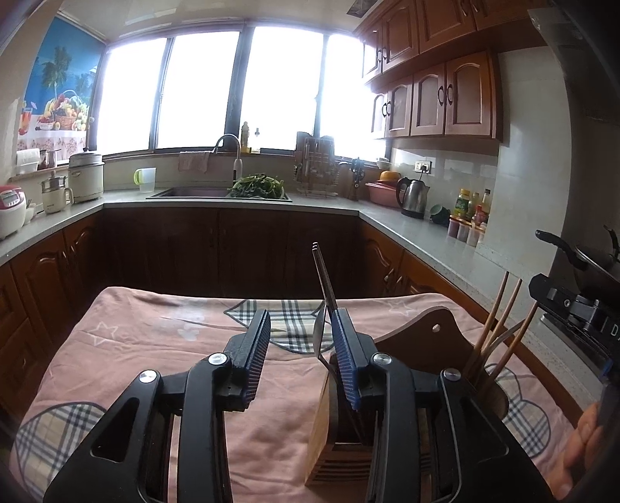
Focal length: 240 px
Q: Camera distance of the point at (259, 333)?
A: 3.9 in from the camera.
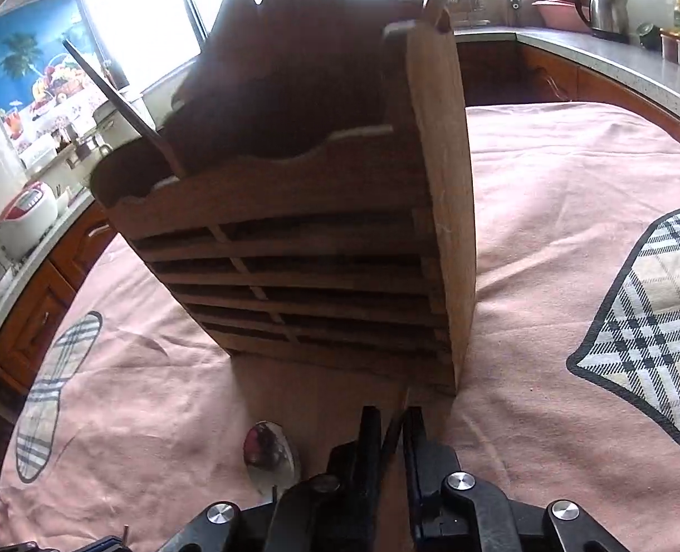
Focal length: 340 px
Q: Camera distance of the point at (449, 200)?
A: 3.5 in from the camera.
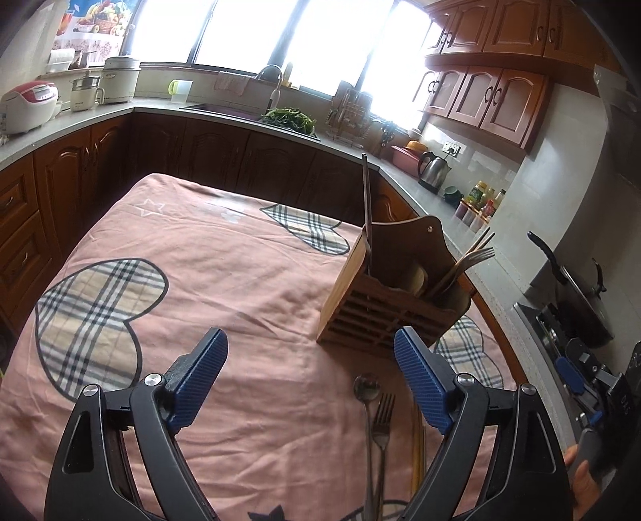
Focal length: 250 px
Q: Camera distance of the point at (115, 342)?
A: 7.3 in from the camera.
